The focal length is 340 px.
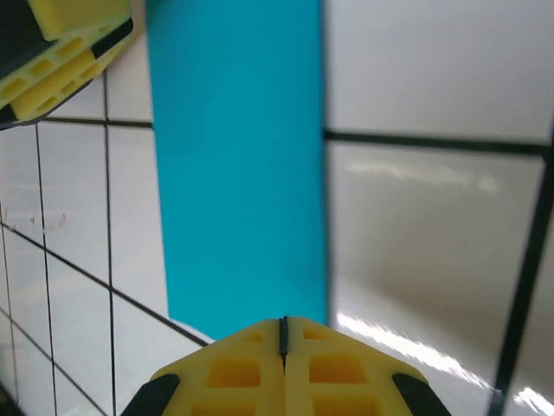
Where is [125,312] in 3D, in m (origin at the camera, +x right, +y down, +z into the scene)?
(-0.090, 0.060, 0.204)

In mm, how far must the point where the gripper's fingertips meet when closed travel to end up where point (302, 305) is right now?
33

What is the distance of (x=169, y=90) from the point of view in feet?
0.510

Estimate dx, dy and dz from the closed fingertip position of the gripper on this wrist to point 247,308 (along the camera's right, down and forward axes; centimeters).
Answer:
(-1.4, 0.6, 4.9)

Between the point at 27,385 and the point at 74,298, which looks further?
the point at 27,385

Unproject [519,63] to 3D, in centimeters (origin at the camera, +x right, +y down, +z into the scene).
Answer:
(5.7, -3.5, 8.0)

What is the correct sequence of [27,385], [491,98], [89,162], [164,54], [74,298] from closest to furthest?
[491,98], [164,54], [89,162], [74,298], [27,385]

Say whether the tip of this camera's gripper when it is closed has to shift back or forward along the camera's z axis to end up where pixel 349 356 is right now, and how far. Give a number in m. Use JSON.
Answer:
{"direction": "back", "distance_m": 0.023}

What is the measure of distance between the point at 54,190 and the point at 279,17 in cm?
21.2

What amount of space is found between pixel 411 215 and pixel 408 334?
37 millimetres

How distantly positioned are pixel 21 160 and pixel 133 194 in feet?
0.539

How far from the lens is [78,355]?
0.255m

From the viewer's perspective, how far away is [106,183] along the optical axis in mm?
199

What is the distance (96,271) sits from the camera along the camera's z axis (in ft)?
0.723

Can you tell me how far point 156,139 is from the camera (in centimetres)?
16.5

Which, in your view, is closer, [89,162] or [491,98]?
[491,98]

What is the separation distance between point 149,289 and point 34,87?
0.108 m

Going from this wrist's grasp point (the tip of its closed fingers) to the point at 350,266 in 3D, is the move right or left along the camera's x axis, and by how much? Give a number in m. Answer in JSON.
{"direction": "right", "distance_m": 0.022}

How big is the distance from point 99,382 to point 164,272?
128 millimetres

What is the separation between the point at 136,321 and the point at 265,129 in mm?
141

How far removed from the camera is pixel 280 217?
12.6cm

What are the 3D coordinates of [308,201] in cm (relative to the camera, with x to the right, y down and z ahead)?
(1.1, -0.4, 11.8)

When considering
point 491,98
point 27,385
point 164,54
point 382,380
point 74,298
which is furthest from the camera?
point 27,385

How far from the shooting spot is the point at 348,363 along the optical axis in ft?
0.229

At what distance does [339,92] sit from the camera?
0.351 feet

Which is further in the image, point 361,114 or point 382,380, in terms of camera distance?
point 361,114

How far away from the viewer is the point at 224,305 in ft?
0.491
